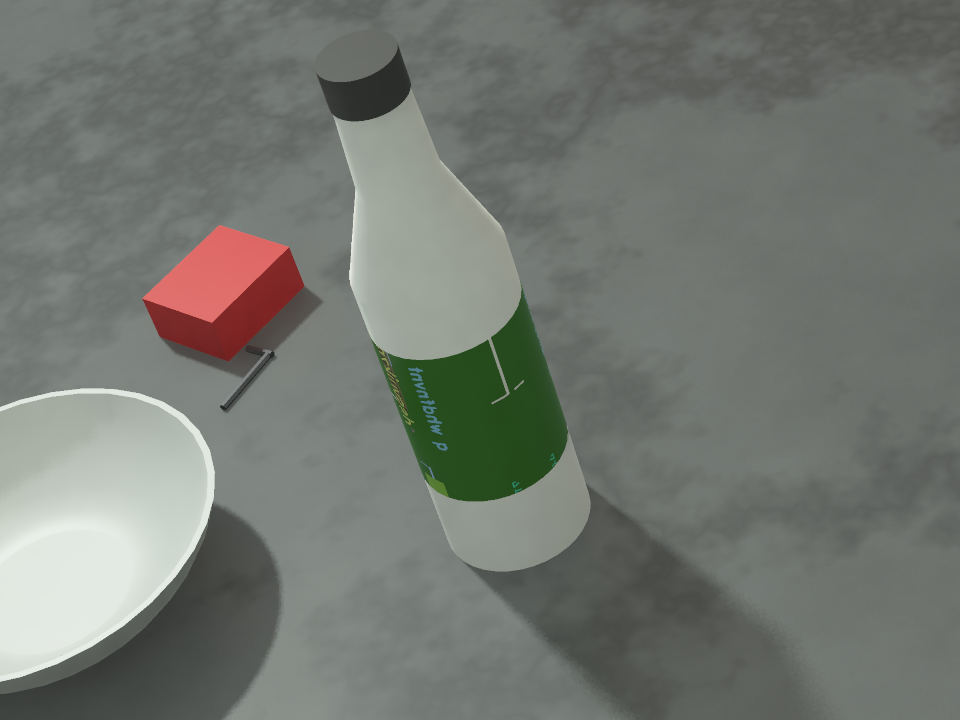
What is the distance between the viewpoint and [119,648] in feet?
3.32

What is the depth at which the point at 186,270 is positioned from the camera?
1151 millimetres

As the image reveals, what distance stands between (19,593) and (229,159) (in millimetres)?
293

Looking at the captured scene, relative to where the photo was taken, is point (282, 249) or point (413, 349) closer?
point (413, 349)

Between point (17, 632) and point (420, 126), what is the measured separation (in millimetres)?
299

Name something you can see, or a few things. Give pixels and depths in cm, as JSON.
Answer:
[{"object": "bottle", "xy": [450, 324], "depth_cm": 90.5}, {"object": "block", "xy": [223, 292], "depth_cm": 113.2}]

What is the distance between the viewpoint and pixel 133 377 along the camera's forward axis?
1.14m

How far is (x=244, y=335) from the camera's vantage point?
3.728ft

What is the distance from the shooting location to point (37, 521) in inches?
42.40

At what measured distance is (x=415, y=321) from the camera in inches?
35.58

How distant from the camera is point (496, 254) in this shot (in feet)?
2.98

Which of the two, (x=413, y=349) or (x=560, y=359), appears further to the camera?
(x=560, y=359)

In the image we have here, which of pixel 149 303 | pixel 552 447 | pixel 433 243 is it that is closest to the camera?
pixel 433 243

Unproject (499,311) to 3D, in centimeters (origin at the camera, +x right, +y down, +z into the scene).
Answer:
(0.7, -1.8, 91.5)

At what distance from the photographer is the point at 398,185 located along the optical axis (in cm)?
88.1

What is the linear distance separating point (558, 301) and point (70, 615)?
253mm

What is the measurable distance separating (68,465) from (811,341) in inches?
12.70

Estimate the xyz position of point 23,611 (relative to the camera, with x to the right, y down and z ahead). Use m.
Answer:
(-0.189, 0.104, 1.038)
